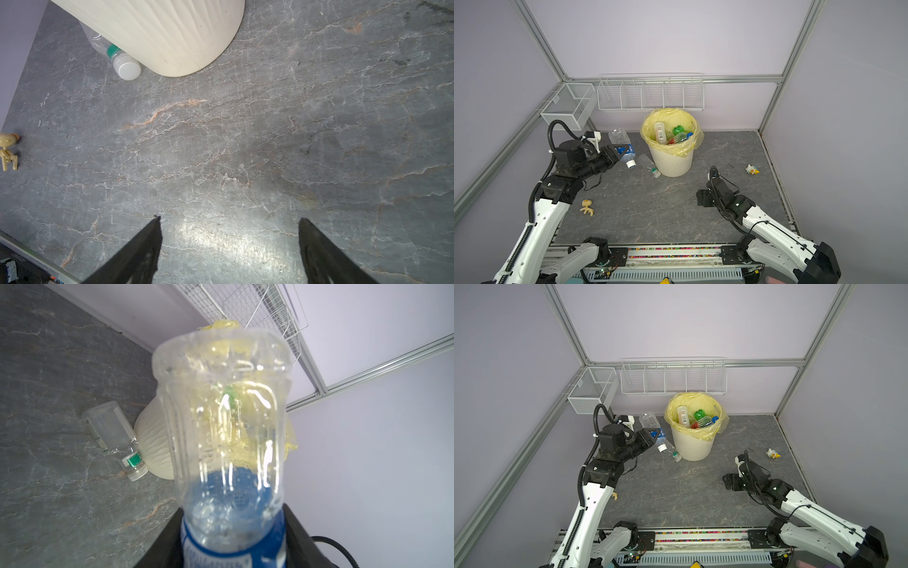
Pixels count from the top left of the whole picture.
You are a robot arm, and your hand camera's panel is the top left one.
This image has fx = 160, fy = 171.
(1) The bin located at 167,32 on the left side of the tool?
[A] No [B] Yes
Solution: B
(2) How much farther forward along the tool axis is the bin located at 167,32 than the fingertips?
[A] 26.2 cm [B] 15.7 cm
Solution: B
